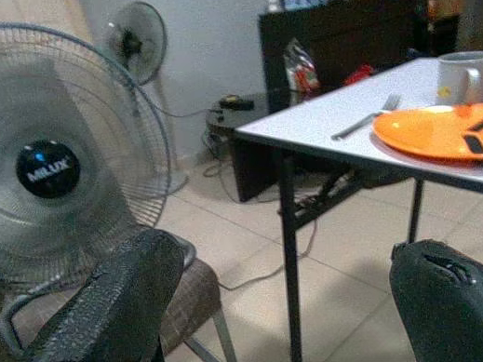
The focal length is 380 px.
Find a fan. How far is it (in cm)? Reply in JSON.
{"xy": [46, 165], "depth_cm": 61.5}
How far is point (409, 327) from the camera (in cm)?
9.3
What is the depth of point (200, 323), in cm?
85.7
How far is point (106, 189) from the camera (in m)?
0.703
